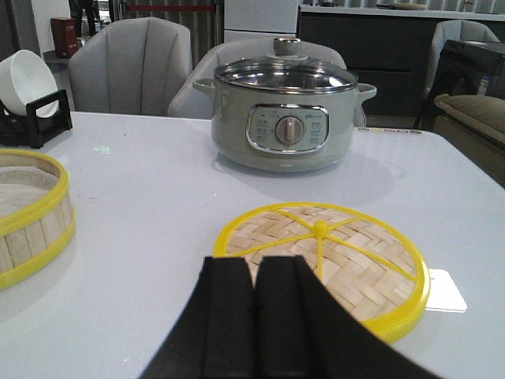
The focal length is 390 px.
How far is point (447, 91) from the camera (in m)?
1.970
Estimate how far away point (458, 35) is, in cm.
273.6
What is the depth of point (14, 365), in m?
0.294
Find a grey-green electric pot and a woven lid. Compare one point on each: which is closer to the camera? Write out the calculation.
Grey-green electric pot: pixel (282, 114), depth ≈ 55.2 cm
Woven lid: pixel (367, 264), depth ≈ 37.2 cm
Compare the depths: 37.2 < 55.2
Closer to the camera: woven lid
